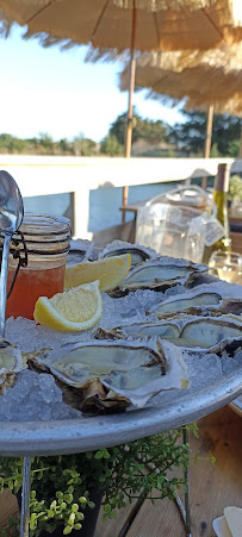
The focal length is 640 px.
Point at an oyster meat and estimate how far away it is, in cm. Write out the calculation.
Position in the image: (112, 372)
Edge pixels: (30, 367), (185, 372)
Apparent size = sqrt((185 - 30)^2 + (372 - 367)^2) = 155 px
Real size ≈ 10.9 cm
Depth = focal length * real size / apparent size = 640 * 10.9 / 155 = 45.0 cm
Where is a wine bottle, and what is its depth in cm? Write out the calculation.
Position in the image: (221, 212)
Edge pixels: (208, 262), (224, 164)
Apparent size = sqrt((224 - 208)^2 + (262 - 164)^2) = 99 px
Real size ≈ 20.2 cm
Depth = focal length * real size / apparent size = 640 * 20.2 / 99 = 130.6 cm
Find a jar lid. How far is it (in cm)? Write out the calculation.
Position in the image: (44, 225)
Edge pixels: (20, 225), (69, 225)
Apparent size = 69 - 20 = 49 px
Real size ≈ 4.5 cm
Depth = focal length * real size / apparent size = 640 * 4.5 / 49 = 58.8 cm
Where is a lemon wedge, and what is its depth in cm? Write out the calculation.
Position in the image: (70, 308)
Edge pixels: (35, 318), (101, 300)
Apparent size = sqrt((101 - 35)^2 + (318 - 300)^2) = 68 px
Real size ≈ 6.1 cm
Depth = focal length * real size / apparent size = 640 * 6.1 / 68 = 57.4 cm
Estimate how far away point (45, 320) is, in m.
0.552
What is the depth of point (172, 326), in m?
0.539
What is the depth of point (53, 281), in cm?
60.8
